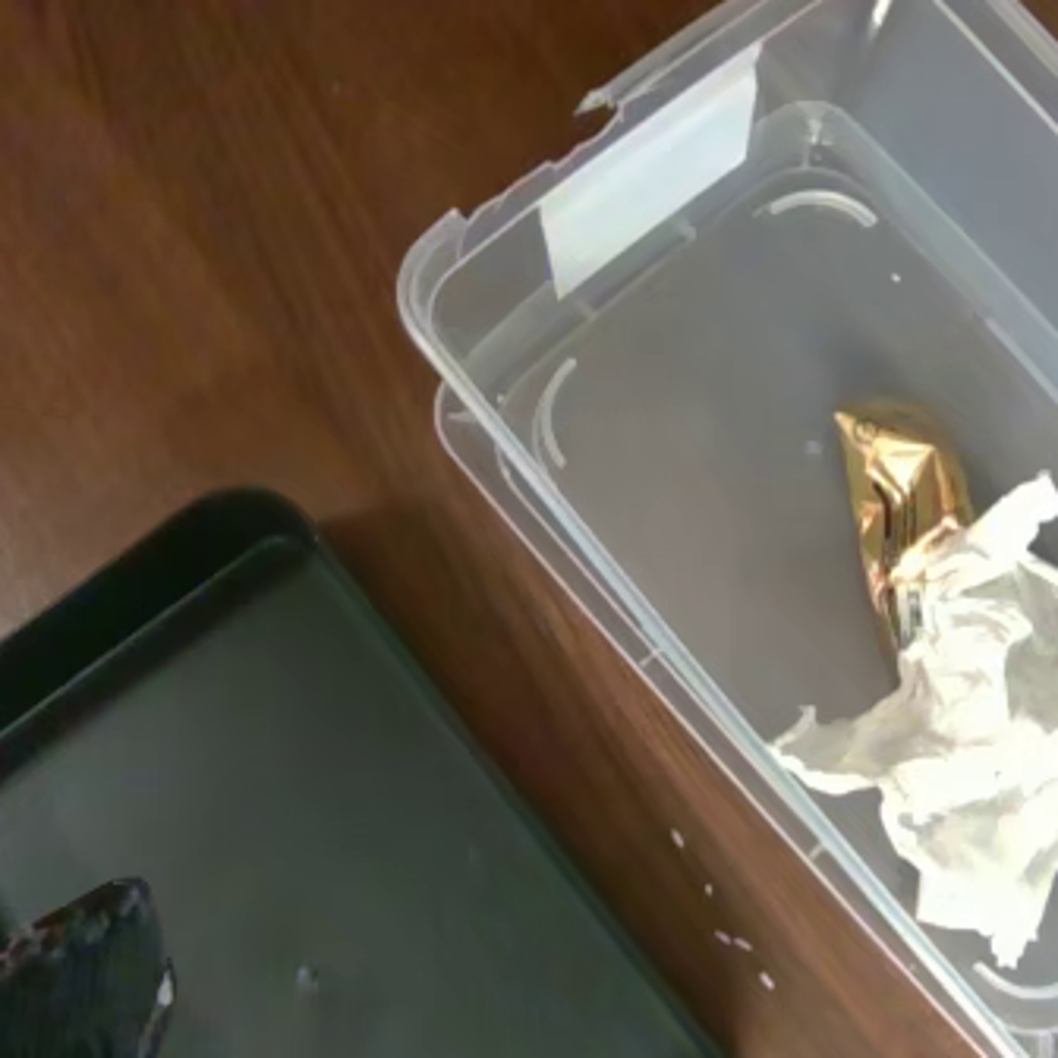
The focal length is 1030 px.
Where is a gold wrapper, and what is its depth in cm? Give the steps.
Position in the image: (905, 473)
Endpoints: (857, 532), (971, 509)
Span in the image = sqrt((971 - 857)^2 + (532 - 509)^2) = 116 px
Physical span ≈ 4.0 cm
Depth = focal length * physical span / span in the image = 1030 * 4.0 / 116 = 35.5 cm
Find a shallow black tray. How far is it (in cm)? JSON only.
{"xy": [199, 738], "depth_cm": 33.6}
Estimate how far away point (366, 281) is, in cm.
36.3
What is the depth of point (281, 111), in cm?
36.9
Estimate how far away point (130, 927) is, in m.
0.089
